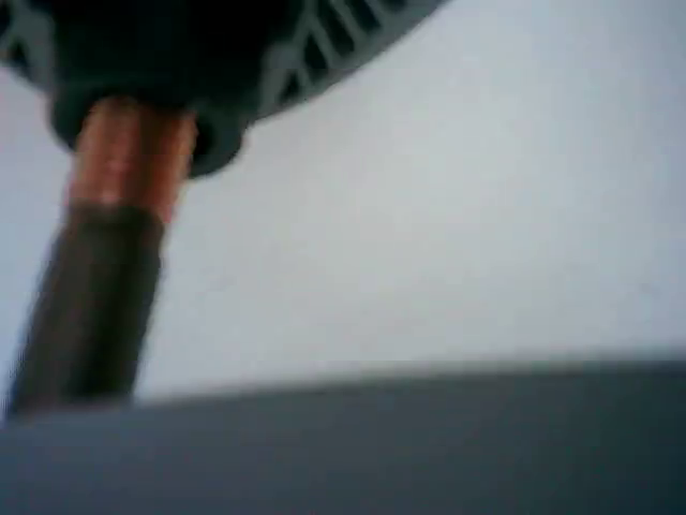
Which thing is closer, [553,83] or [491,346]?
[491,346]

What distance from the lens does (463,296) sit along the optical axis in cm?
23.4

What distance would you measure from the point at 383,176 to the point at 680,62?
17.9cm

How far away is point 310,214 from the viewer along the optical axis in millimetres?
260

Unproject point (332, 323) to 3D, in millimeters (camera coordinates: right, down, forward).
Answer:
(-2, 34, 224)

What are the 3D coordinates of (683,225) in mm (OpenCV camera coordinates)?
(183, -13, 257)

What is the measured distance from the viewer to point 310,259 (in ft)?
0.800

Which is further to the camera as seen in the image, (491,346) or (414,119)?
(414,119)

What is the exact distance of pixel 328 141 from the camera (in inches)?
11.50

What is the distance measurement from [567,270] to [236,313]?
0.536 feet

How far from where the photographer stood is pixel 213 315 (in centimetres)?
22.4

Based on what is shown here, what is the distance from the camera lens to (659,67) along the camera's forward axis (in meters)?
0.278

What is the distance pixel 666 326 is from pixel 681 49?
16.2 centimetres

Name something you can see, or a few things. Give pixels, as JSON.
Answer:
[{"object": "dark sleeve", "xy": [91, 306]}]

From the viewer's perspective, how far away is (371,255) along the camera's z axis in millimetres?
246

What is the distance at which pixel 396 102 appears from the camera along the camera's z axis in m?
0.313

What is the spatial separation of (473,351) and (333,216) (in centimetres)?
9.9
